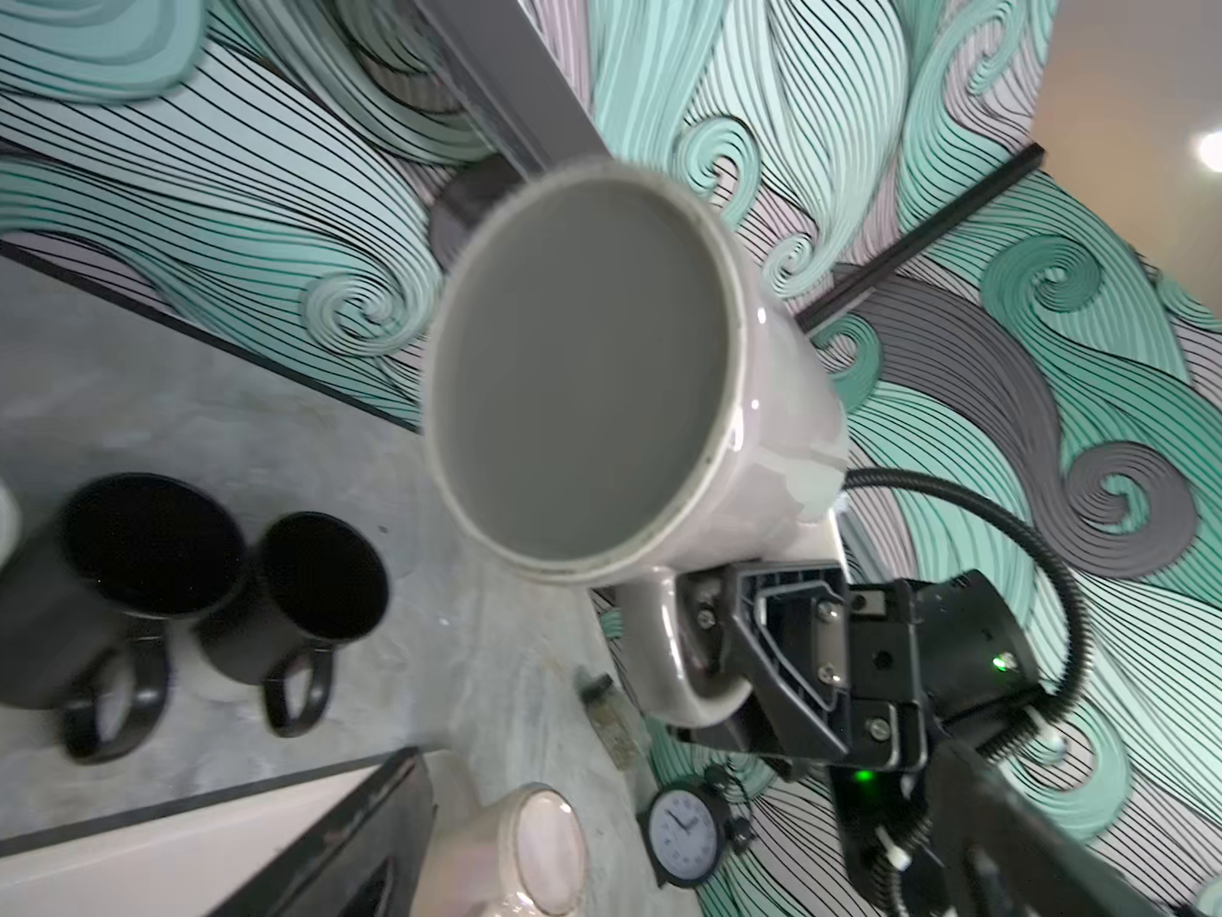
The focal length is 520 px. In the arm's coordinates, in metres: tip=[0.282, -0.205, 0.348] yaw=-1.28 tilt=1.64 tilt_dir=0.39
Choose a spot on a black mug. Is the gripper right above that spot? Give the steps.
Black mug: pixel (314, 597)
Spot straight below the gripper: below the picture
Offset right in the picture: about -0.053 m
Offset up in the picture: about 0.258 m
Picture right, in the arm's axes = (cos(yaw), sin(yaw)) = (cos(-1.28), sin(-1.28)) = (0.287, -0.958)
Picture up, in the arm's axes = (-sin(yaw), cos(yaw)) = (0.958, 0.287)
Move = offset right * picture right + offset up * picture up = -0.053 * (0.287, -0.958) + 0.258 * (0.958, 0.287) = (0.232, 0.125) m
Goal = tip + move = (0.282, -0.205) + (0.232, 0.125) = (0.514, -0.080) m
Distance to move = sqrt(0.232^2 + 0.125^2) = 0.264 m
Lined up (within 0.02 m)? 0.264 >= 0.02, so no
